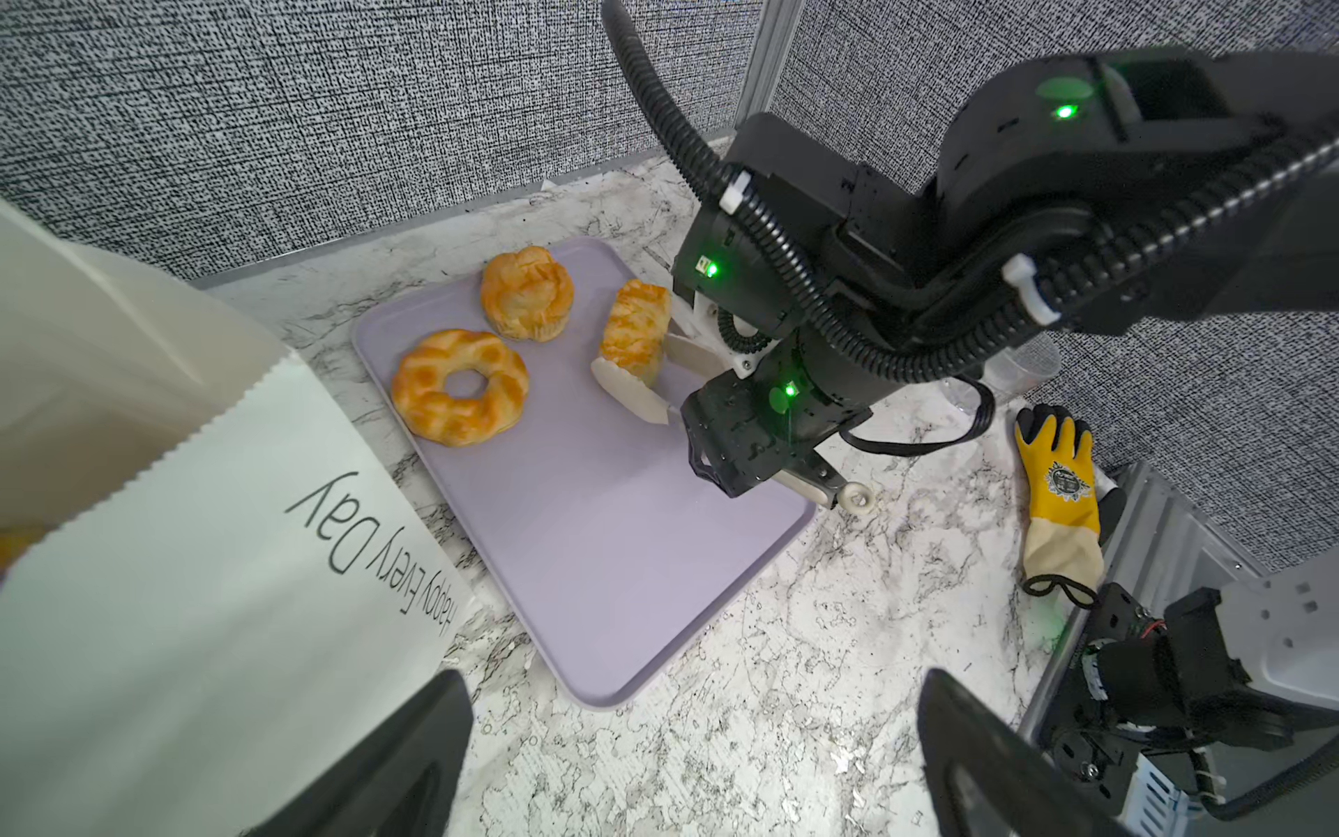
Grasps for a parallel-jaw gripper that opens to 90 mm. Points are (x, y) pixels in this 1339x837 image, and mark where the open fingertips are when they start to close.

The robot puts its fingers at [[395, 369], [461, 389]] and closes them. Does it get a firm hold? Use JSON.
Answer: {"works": true}

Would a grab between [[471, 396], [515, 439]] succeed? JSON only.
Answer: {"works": true}

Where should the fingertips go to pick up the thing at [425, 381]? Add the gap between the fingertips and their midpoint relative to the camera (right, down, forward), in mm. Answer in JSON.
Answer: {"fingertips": [[370, 385], [476, 384]], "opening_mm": 80, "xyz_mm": [-225, -35, 394]}

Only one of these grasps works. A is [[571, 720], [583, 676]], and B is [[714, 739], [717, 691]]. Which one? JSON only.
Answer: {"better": "A", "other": "misses"}

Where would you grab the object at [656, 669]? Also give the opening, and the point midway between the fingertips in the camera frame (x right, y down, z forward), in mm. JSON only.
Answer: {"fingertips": [[598, 732], [603, 681]], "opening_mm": 29, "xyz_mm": [-61, 180, 322]}

